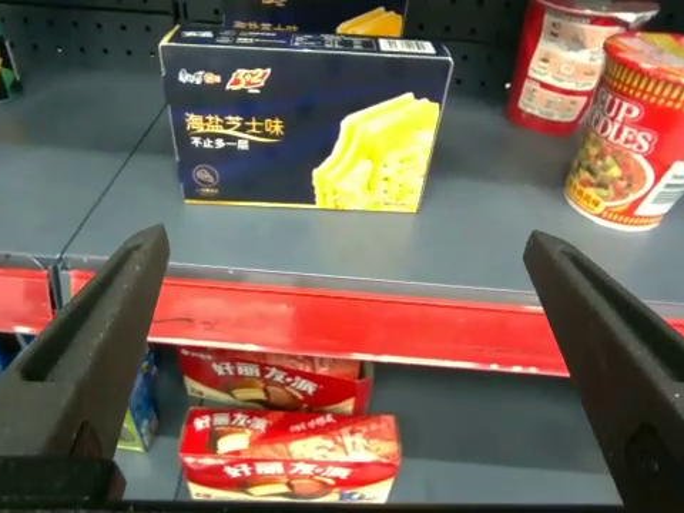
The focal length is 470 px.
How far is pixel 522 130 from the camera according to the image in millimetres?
431

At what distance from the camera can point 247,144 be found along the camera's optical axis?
275mm

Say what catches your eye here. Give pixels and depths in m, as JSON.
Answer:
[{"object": "dark blue box", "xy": [305, 126], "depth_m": 0.269}]

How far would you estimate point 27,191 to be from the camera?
11.97 inches

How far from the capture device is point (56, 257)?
0.259m

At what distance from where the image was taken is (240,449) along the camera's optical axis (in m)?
0.491

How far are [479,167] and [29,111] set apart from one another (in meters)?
0.388

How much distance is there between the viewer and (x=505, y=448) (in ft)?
2.134

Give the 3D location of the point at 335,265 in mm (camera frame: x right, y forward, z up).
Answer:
(-4, 272, -5)

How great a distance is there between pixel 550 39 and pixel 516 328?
0.256m

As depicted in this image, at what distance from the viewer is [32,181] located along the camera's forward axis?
0.313 m

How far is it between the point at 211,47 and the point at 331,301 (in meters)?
0.149

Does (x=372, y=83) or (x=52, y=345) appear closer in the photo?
(x=52, y=345)

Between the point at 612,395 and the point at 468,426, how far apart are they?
628 millimetres

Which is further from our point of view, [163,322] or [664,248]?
[664,248]

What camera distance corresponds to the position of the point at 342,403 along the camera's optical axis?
1.966 feet

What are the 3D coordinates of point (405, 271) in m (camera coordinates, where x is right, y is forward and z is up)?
(0.036, 0.275, -0.009)

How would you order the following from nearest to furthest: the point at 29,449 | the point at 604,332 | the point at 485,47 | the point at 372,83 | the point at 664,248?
1. the point at 29,449
2. the point at 604,332
3. the point at 372,83
4. the point at 664,248
5. the point at 485,47
